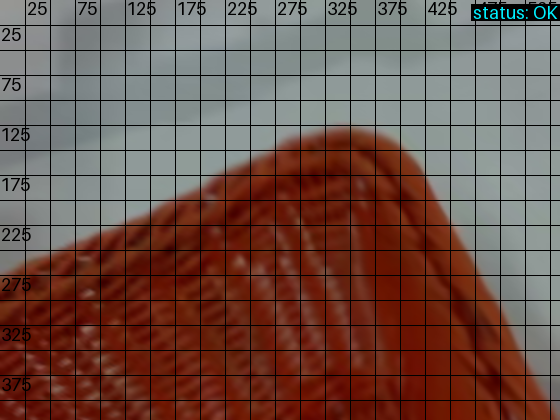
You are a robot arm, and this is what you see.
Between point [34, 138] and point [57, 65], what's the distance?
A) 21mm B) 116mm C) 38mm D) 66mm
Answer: D)
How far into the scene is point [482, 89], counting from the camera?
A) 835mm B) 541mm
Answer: B)
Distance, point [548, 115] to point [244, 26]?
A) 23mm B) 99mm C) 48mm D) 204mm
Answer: D)
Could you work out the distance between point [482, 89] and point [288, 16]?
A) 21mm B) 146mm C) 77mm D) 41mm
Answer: B)
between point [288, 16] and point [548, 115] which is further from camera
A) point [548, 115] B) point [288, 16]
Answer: B)
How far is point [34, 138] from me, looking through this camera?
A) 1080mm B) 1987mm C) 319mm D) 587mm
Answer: D)
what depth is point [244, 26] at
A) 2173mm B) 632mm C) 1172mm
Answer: B)
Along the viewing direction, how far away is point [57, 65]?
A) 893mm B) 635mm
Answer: B)
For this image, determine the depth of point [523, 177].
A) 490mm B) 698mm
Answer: A)
